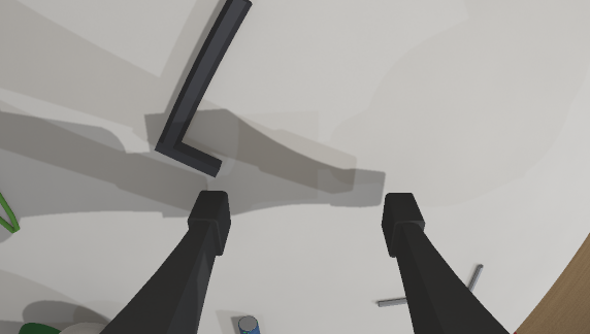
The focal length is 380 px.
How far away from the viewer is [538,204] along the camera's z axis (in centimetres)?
17.1

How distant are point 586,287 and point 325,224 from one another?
224.8 centimetres

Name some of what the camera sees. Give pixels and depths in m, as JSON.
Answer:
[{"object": "hex key", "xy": [199, 87], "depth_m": 0.119}]

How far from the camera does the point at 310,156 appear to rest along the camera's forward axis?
143mm

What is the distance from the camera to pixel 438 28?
121 mm

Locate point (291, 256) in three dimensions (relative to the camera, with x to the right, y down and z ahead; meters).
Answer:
(-0.002, 0.041, 0.169)

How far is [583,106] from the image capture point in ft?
0.470

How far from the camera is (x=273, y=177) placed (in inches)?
5.78

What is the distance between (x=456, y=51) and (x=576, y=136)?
9.0 cm

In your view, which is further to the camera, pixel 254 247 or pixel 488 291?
pixel 488 291

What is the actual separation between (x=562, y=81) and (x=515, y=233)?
8.7 cm

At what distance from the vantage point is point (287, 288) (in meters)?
0.180

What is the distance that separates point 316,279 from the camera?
0.178m

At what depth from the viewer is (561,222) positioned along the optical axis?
7.16 inches

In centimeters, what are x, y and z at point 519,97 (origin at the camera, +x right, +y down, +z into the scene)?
(9.6, -2.9, 13.8)

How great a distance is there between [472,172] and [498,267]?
0.079 meters
